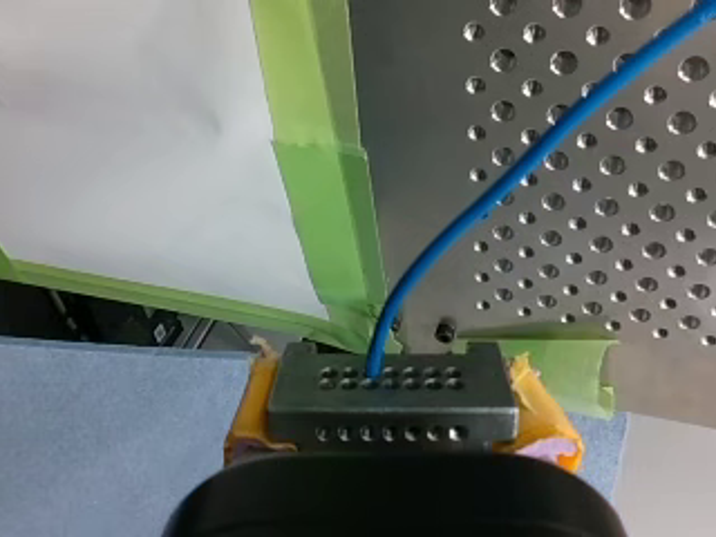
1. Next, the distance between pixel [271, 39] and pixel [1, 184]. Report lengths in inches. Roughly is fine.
10 in.
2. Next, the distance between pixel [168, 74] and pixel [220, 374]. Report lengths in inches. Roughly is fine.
8 in.
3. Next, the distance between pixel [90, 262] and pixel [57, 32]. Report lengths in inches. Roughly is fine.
7 in.
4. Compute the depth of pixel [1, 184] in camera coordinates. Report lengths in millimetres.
419 mm.
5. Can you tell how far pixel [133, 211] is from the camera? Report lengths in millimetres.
384 mm.
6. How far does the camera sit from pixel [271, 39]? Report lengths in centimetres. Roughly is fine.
26 cm.
